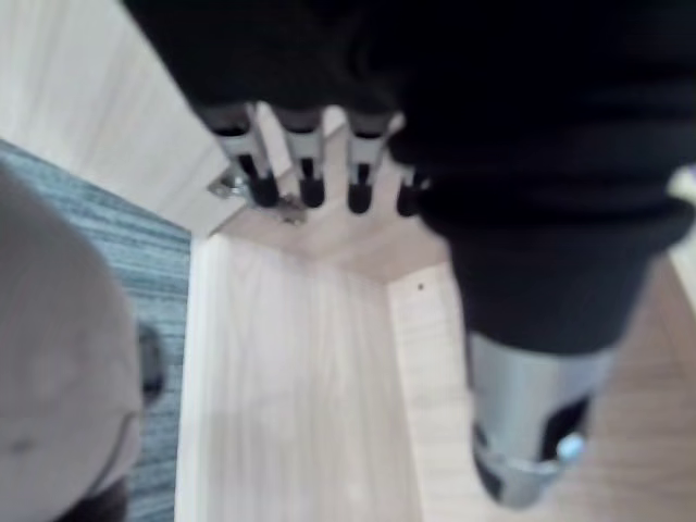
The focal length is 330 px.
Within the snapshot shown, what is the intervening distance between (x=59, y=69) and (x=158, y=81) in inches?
2.71

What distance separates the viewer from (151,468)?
0.338 metres

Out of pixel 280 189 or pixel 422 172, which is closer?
pixel 422 172

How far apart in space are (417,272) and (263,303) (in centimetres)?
29.4

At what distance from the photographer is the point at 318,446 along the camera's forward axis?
16.18 inches

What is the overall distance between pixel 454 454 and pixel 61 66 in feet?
2.039

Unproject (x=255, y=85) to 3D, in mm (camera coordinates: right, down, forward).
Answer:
(-20, -37, 66)

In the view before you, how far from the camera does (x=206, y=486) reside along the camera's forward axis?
0.317 metres

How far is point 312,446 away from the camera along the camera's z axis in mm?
406

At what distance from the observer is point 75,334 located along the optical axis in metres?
0.080

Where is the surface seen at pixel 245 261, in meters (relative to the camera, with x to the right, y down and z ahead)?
(-0.141, -0.009, 0.416)

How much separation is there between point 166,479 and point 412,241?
40.4cm

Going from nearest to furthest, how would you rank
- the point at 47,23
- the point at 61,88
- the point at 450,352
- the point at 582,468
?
the point at 47,23 < the point at 61,88 < the point at 582,468 < the point at 450,352

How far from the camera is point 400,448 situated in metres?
0.525

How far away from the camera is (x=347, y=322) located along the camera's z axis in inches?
20.51

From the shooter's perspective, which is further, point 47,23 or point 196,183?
point 196,183

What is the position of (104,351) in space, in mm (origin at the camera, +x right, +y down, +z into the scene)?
(-66, 22, 87)

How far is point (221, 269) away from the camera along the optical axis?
1.295ft

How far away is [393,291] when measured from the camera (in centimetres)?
62.8

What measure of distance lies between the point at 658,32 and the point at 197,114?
0.321ft

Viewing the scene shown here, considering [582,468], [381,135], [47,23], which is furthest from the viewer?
[582,468]

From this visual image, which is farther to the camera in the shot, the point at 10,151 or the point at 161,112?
the point at 10,151

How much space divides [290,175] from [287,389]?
0.256 m
